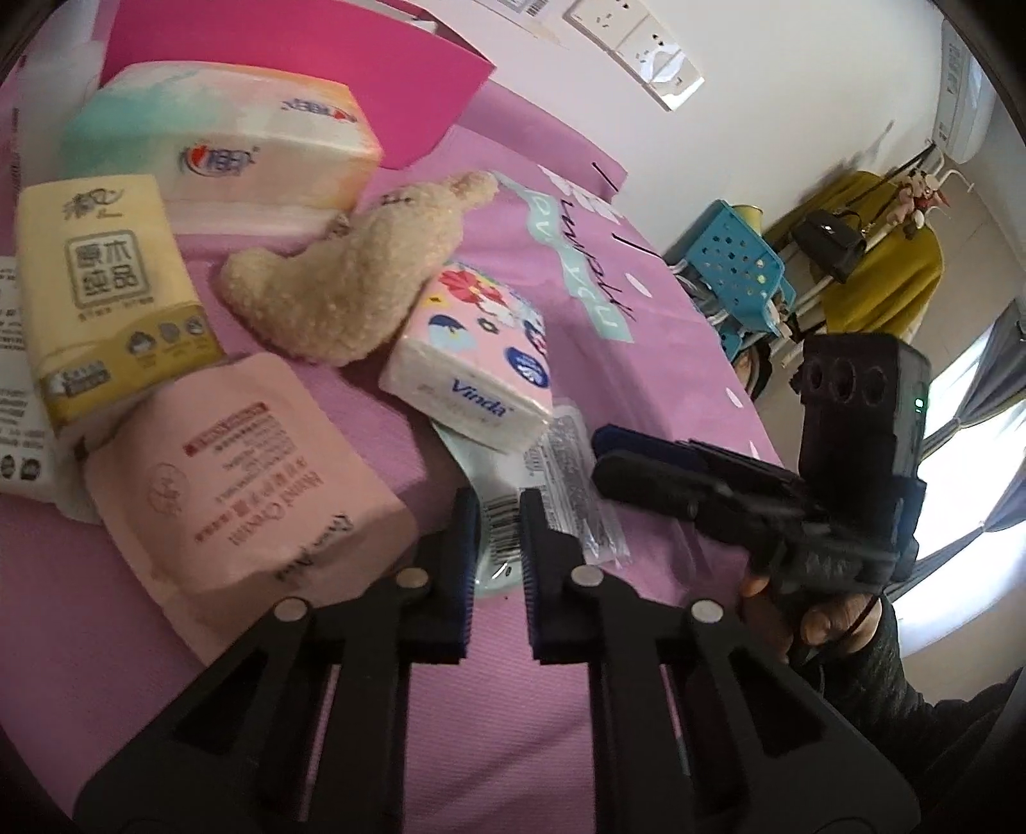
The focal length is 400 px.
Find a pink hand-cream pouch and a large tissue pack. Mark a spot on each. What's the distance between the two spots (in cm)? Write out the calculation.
Pink hand-cream pouch: pixel (229, 493), depth ≈ 7.4 cm
Large tissue pack: pixel (468, 363), depth ≈ 10.9 cm
Offset in the image plane ≈ 6.2 cm
Depth offset = 10.9 - 7.4 = 3.5 cm
Distance = sqrt(offset in the image plane^2 + depth offset^2) = sqrt(6.2^2 + 3.5^2) = 7.1 cm
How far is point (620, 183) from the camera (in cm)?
53.8
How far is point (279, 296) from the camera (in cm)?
9.8
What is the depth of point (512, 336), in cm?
13.2
